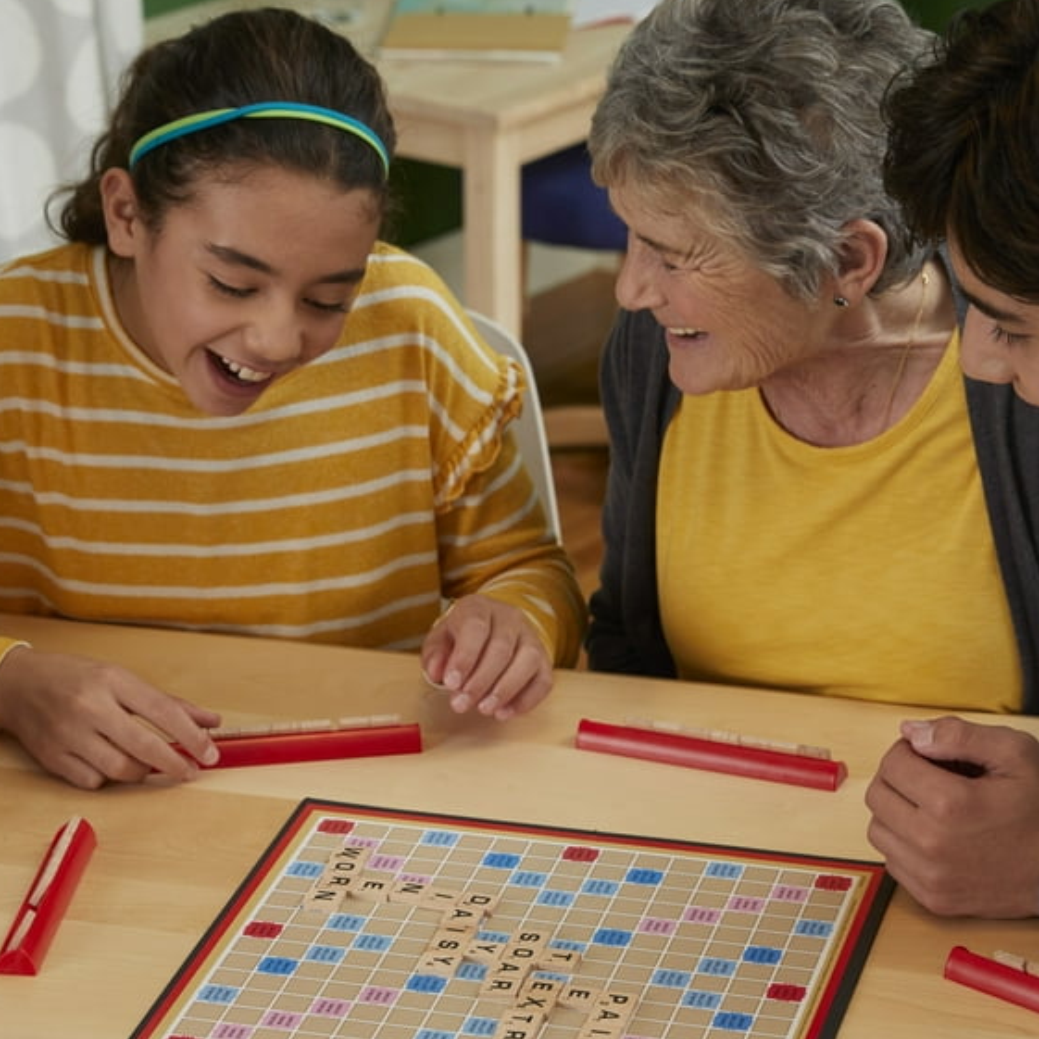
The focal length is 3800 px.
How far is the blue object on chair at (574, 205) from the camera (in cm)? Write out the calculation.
Endpoints: (580, 145), (580, 249)
True size ≈ 12.8 cm
Apparent size = 249 - 145 = 104 px
Distance = focal length * true size / apparent size = 3800 * 12.8 / 104 = 467.7 cm
